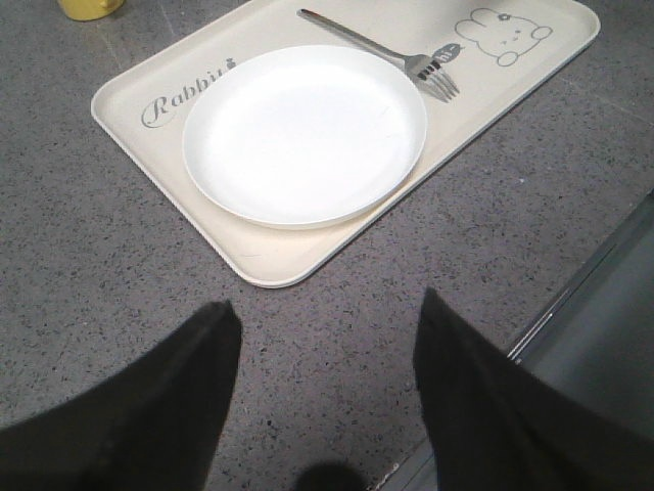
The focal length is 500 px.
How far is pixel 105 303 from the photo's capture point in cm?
33.2

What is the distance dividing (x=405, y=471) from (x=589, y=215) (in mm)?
200

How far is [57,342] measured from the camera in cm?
31.9

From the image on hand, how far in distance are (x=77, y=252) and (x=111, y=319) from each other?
0.214ft

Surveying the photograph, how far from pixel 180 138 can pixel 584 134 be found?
0.310 meters

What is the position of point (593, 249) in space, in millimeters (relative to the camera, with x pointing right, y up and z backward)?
(167, -17, -317)

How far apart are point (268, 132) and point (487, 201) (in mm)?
176

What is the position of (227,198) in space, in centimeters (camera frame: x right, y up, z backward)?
(-7.2, 1.7, -36.0)

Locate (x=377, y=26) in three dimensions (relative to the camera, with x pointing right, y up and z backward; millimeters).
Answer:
(46, 182, -466)

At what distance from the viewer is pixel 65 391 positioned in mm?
300

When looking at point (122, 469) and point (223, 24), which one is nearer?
point (122, 469)

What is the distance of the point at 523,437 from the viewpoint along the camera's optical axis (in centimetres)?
7.2

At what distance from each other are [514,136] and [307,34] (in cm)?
21.6

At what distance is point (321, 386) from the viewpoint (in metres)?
0.286

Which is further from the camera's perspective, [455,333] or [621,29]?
[621,29]

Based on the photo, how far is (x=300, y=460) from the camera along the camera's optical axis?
0.266 meters

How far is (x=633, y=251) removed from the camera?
12.35 inches

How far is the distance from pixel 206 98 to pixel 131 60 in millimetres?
125

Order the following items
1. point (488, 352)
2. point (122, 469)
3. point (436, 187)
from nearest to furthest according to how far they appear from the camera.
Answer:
point (122, 469), point (488, 352), point (436, 187)

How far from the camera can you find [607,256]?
314 mm

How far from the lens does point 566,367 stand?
0.279 metres

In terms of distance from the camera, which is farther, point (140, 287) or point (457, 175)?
point (457, 175)

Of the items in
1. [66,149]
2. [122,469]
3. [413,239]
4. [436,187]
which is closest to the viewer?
[122,469]
